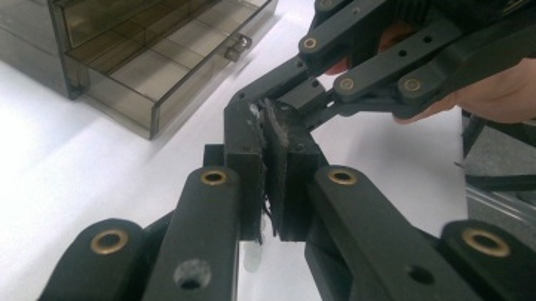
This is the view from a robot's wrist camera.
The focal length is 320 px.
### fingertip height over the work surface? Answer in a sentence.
The drop is 7.8 cm.

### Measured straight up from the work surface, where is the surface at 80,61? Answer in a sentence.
Its height is 3.1 cm.

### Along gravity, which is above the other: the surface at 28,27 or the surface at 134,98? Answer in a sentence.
The surface at 28,27 is higher.

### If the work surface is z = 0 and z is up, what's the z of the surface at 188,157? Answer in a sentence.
Its height is 0.0 cm.

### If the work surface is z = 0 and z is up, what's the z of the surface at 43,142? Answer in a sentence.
It's 0.0 cm up.

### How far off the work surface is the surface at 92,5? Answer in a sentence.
Its height is 6.0 cm.

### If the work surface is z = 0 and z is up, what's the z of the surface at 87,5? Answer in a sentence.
Its height is 6.2 cm.

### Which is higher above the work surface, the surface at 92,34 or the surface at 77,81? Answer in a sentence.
It's the surface at 92,34.

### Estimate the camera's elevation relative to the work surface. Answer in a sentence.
The camera is at 15.9 cm.

